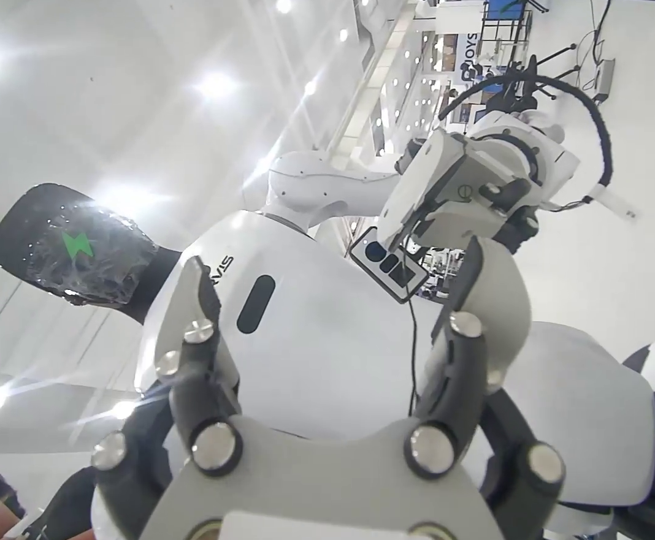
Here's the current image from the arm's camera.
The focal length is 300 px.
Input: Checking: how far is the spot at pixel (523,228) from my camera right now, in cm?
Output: 18.1 centimeters.
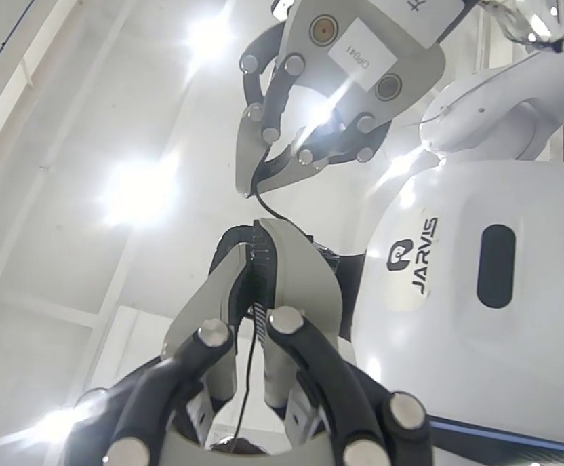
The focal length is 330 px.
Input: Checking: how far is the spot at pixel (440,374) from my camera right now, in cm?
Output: 27.4 centimeters.
